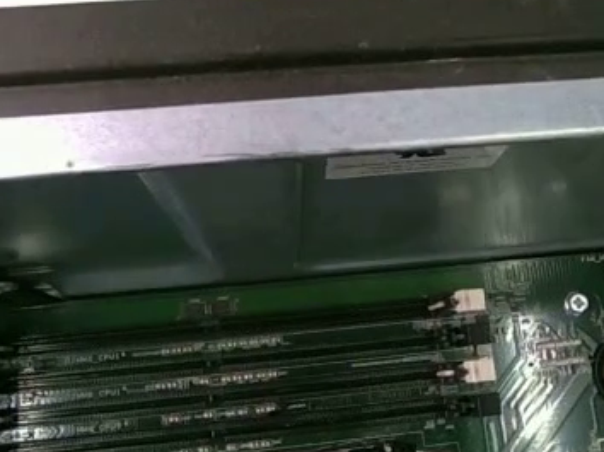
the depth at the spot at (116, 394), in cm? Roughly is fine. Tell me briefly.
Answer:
The spot at (116, 394) appears at a camera distance of 21 cm.
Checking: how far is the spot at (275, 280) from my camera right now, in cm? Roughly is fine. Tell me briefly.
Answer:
In this image, the depth of the spot at (275, 280) is roughly 21 cm.
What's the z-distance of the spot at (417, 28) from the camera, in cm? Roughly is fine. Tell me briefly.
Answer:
From the lens, the spot at (417, 28) is about 7 cm away.
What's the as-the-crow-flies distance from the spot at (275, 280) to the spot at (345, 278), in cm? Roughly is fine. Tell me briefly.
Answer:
The real-world distance between the spot at (275, 280) and the spot at (345, 278) is approximately 2 cm.
